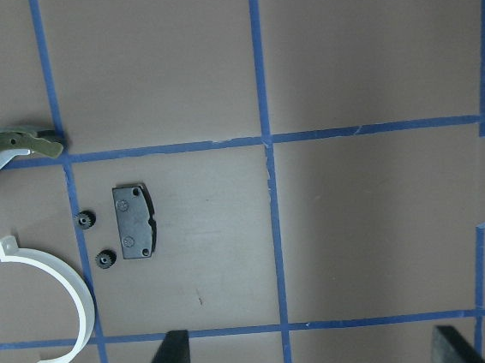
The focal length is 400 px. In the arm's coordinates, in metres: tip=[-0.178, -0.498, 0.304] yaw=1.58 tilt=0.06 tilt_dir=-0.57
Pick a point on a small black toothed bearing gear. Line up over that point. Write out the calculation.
Small black toothed bearing gear: at (105, 258)
Going straight down, the gripper lands at: (297, 199)
Offset right in the picture ≈ -0.235 m
Offset up in the picture ≈ -0.069 m
Picture right, in the arm's axes = (cos(yaw), sin(yaw)) = (cos(1.58), sin(1.58)) = (-0.009, 1.000)
Picture up, in the arm's axes = (-sin(yaw), cos(yaw)) = (-1.000, -0.009)
Move = offset right · picture right + offset up · picture up = -0.235 · (-0.009, 1.000) + (-0.069) · (-1.000, -0.009) = (0.071, -0.234) m
New position = tip + move = (-0.178, -0.498) + (0.071, -0.234) = (-0.107, -0.732) m
Distance to move = √(0.071² + (-0.234)²) = 0.245 m
Lined up before moving (within 0.02 m)? 0.245 ≥ 0.02, so no
